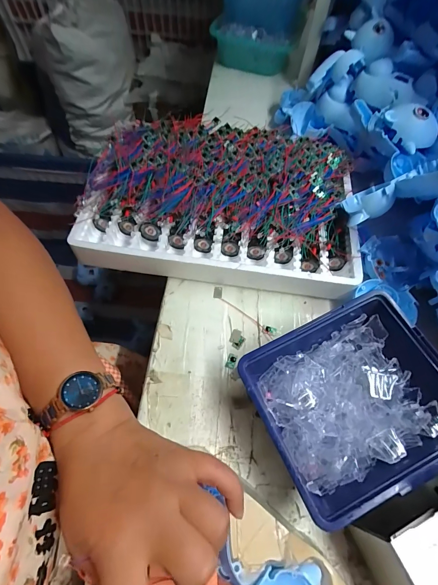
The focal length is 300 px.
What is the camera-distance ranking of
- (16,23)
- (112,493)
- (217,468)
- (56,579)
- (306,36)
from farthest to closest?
1. (16,23)
2. (306,36)
3. (56,579)
4. (217,468)
5. (112,493)

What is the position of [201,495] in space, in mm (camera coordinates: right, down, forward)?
(-11, 125, 187)

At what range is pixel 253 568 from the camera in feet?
0.695

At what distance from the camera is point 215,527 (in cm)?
17.5

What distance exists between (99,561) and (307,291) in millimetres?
305

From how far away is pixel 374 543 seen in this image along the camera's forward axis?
260 millimetres

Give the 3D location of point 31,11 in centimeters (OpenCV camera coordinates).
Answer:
(-63.0, -94.2, 101.6)

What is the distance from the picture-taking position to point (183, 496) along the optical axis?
0.184 m

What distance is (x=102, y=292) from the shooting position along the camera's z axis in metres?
1.148

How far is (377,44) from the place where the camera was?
431 mm

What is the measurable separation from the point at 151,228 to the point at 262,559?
329 millimetres

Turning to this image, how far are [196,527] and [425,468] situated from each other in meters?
0.183

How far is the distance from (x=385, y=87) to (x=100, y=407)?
51.8cm

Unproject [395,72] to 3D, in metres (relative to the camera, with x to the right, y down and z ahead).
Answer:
(0.245, -0.304, 0.419)

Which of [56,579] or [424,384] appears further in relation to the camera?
[424,384]

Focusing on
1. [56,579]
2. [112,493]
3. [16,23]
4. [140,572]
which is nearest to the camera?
[140,572]

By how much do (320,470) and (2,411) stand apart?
0.793ft

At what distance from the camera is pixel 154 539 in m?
0.167

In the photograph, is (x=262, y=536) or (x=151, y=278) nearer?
(x=262, y=536)

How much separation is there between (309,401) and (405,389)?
0.089 meters

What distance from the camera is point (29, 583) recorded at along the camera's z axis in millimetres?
175

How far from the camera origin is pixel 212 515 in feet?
0.589

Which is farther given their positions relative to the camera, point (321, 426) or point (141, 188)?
point (141, 188)
